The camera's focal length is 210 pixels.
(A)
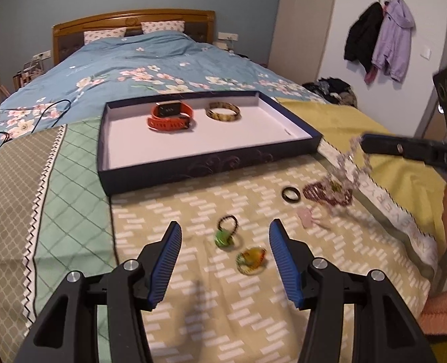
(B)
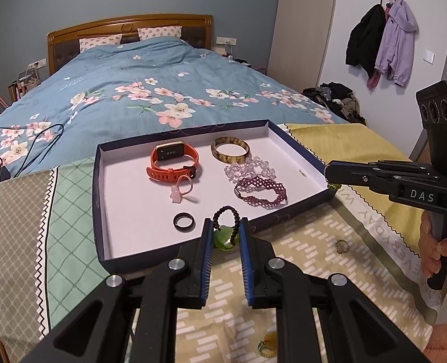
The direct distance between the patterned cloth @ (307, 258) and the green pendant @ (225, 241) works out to 0.125 m.
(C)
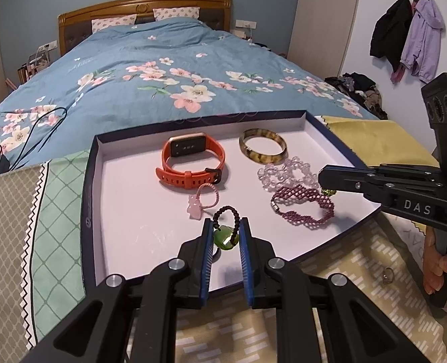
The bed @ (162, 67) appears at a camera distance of 0.640 m.
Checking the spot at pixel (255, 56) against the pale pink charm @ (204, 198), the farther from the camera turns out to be the spot at pixel (255, 56).
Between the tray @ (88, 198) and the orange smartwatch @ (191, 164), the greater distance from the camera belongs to the orange smartwatch.
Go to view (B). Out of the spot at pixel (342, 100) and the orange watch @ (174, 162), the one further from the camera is the spot at pixel (342, 100).
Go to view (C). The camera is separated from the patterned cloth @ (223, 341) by 0.109 m.
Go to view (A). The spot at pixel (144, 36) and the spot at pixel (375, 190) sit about 2.051 m from each other.
